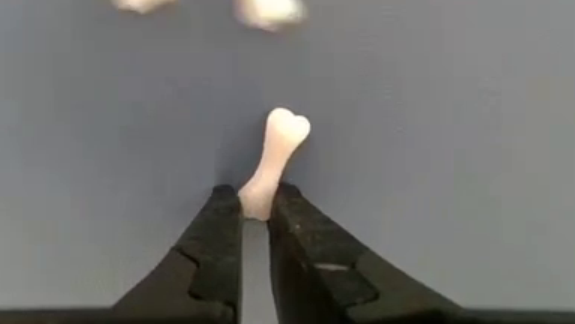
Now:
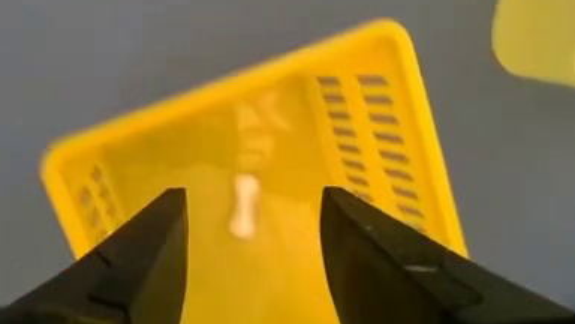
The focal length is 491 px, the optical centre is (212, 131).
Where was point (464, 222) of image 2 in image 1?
out of view
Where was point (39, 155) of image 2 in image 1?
out of view
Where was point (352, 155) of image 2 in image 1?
out of view
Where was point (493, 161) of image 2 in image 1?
out of view
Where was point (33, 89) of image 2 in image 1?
out of view
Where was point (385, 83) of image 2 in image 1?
out of view
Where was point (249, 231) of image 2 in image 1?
out of view
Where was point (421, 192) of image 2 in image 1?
out of view
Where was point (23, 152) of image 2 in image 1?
out of view
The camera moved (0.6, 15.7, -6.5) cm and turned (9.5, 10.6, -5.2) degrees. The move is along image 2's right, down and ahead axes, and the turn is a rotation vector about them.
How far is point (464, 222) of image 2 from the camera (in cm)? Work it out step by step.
Match in image 1: out of view, so can't triangulate
Estimated depth ≈ 22.7 cm
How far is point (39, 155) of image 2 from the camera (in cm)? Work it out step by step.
Match in image 1: out of view, so can't triangulate
Estimated depth ≈ 18.1 cm
